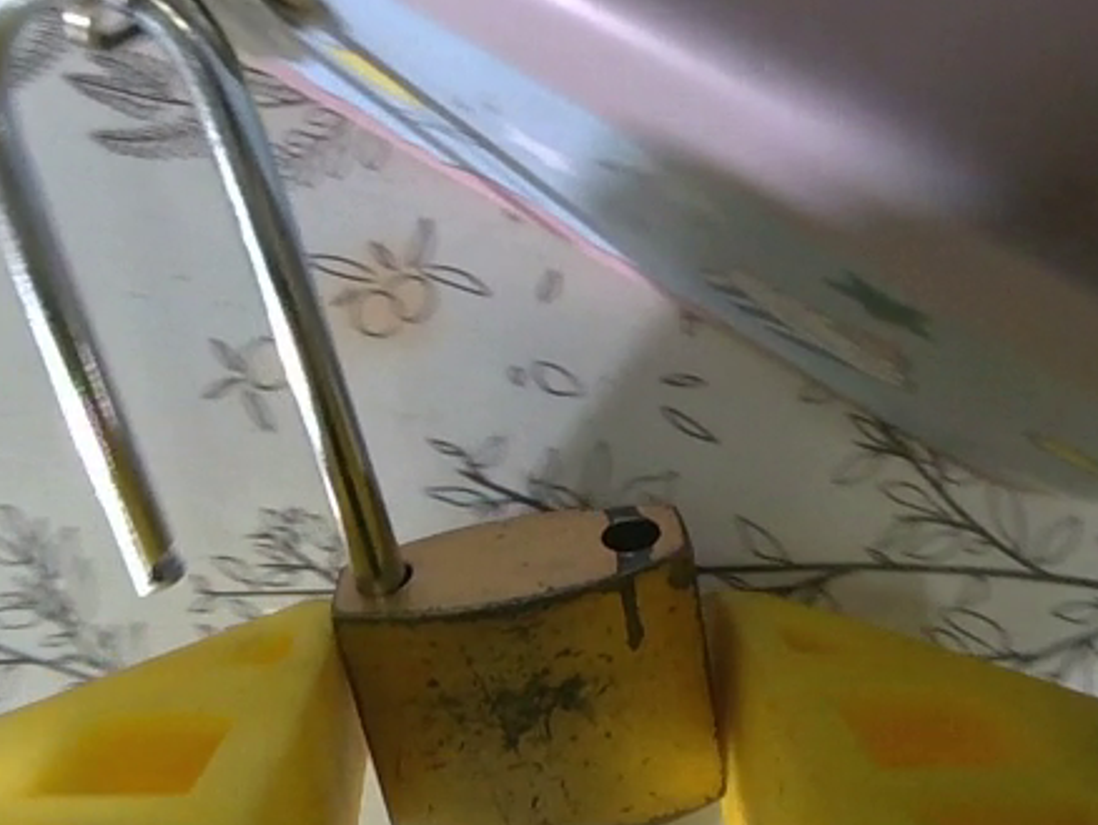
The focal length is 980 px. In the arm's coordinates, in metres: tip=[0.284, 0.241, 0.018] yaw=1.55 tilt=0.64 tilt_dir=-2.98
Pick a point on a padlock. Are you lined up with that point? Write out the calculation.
Padlock: at (522, 653)
Where the gripper would land if it went straight down: (538, 648)
Gap right in the image ≈ 0.000 m
Gap up in the image ≈ 0.002 m
Image right, in the arm's axes = (cos(yaw), sin(yaw)) = (cos(1.55), sin(1.55)) = (0.021, 1.000)
Image up, in the arm's axes = (-sin(yaw), cos(yaw)) = (-1.000, 0.021)
Move = gap right · image right + gap up · image up = 0.000 · (0.021, 1.000) + 0.002 · (-1.000, 0.021) = (-0.002, 0.000) m
New position = tip + move = (0.284, 0.241) + (-0.002, 0.000) = (0.282, 0.241) m
Length of the move = √((-0.002)² + 0.000²) = 0.002 m
Lined up (within 0.02 m)? 0.002 < 0.02, so yes
